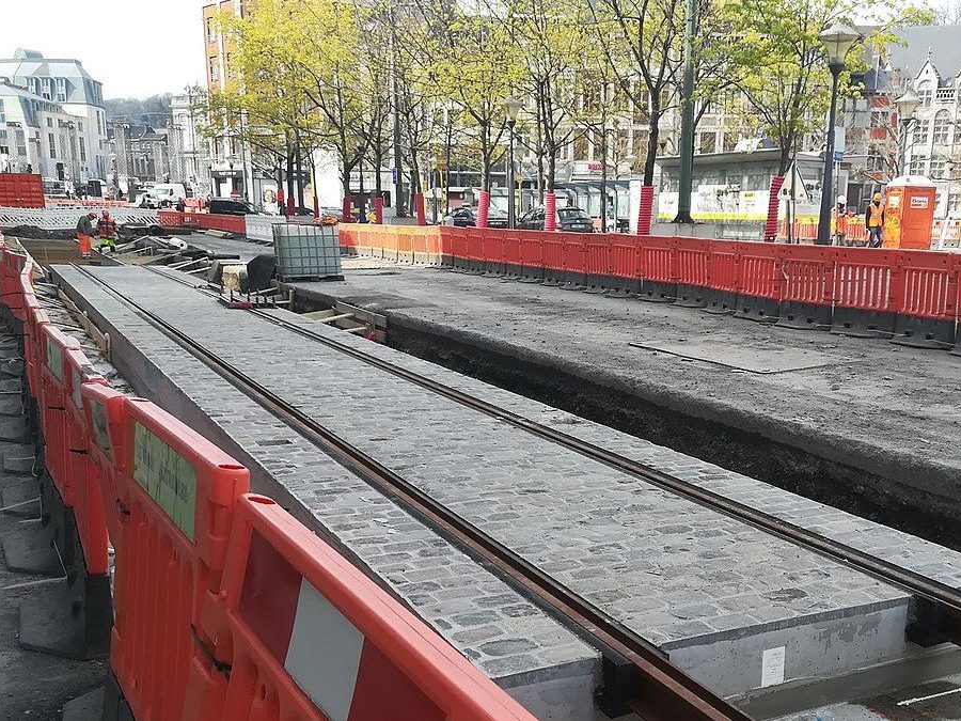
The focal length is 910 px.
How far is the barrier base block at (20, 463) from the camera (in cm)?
774.6
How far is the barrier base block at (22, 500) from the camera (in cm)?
689.5
